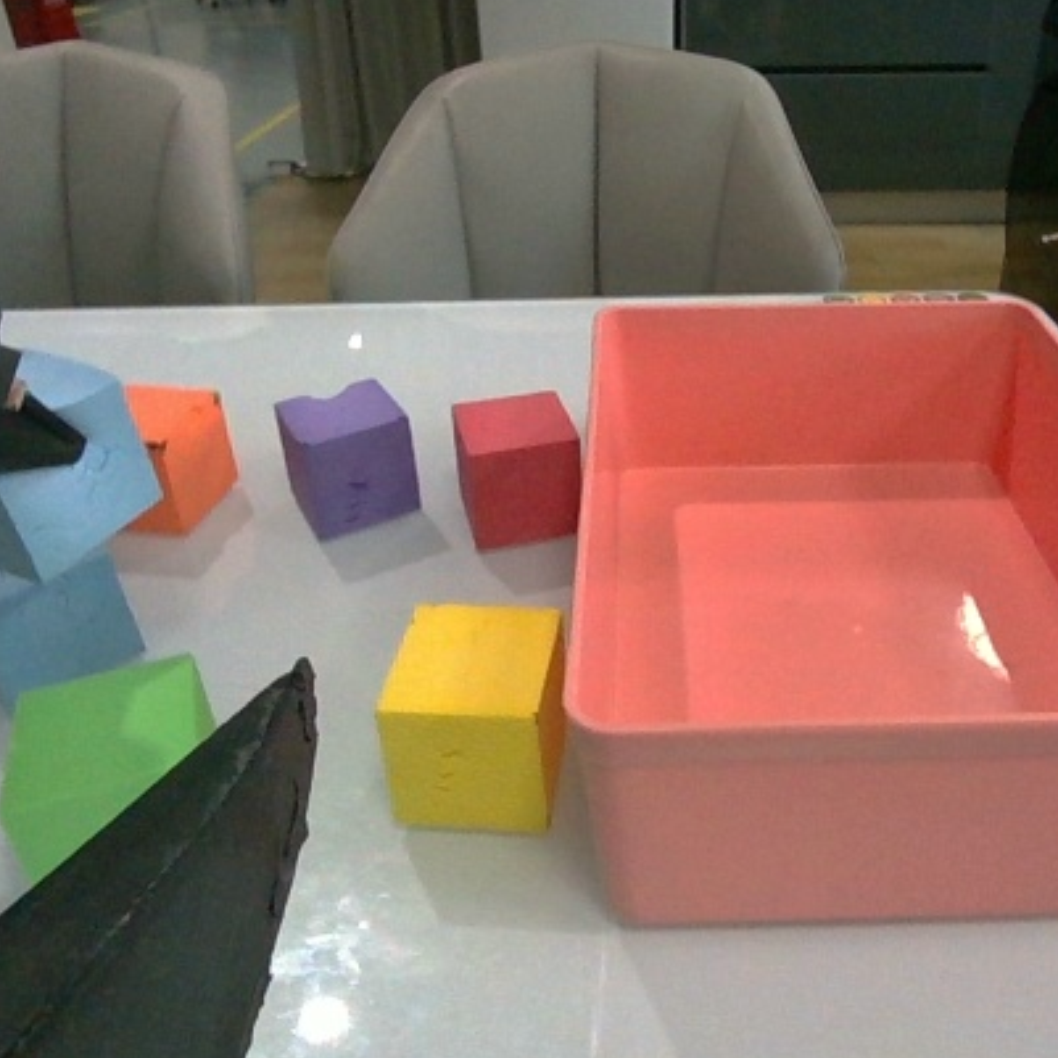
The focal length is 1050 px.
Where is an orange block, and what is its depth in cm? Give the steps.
Pixel: (180, 423)
Opposite edges: (182, 389), (182, 531)
Size in pixels = 531 - 389 = 142 px
Physical size ≈ 8.1 cm
Depth = focal length * physical size / size in pixels = 1050 * 8.1 / 142 = 59.9 cm
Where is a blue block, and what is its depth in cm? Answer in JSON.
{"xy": [62, 629], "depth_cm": 45.8}
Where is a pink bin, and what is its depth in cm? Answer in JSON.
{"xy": [906, 594], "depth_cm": 52.9}
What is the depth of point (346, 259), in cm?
91.4
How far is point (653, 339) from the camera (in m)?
0.587
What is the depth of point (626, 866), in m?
0.348
